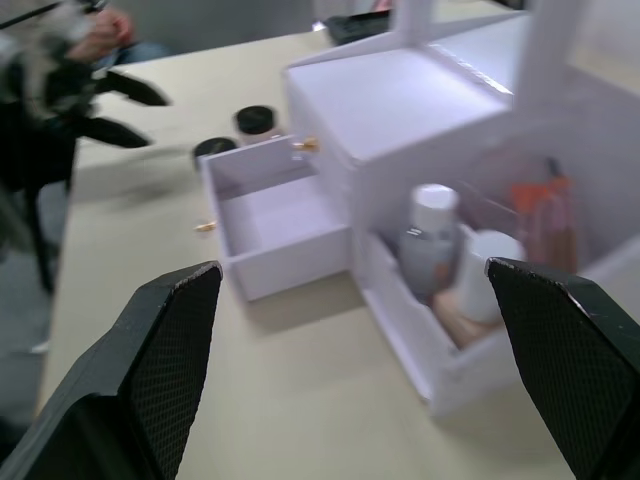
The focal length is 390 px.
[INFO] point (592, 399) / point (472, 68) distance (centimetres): 30.8
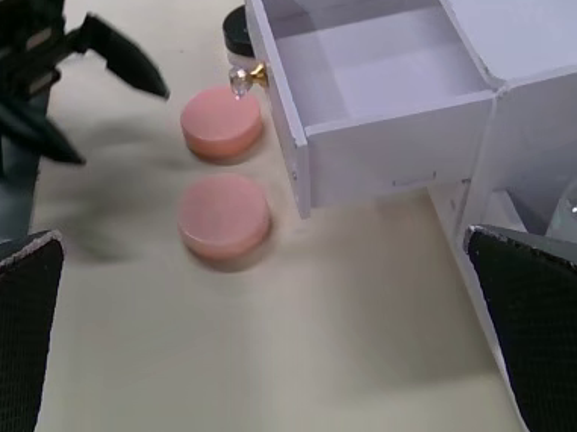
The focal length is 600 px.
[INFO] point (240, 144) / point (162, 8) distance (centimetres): 18.7
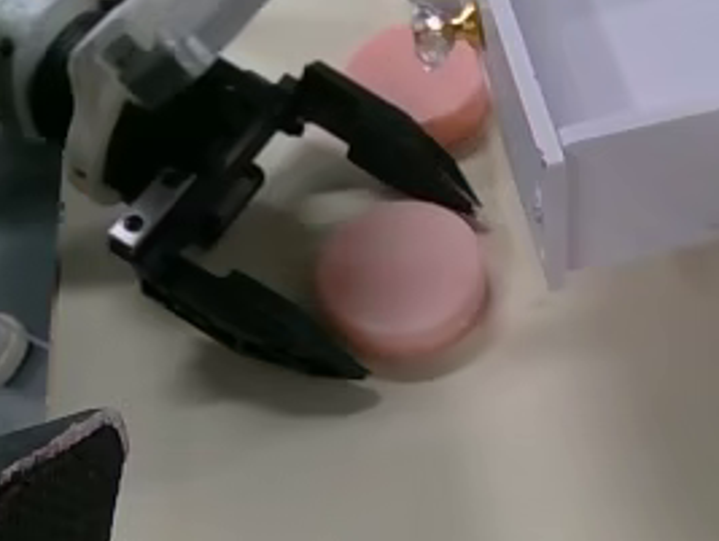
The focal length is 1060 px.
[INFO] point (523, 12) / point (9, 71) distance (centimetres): 16.1
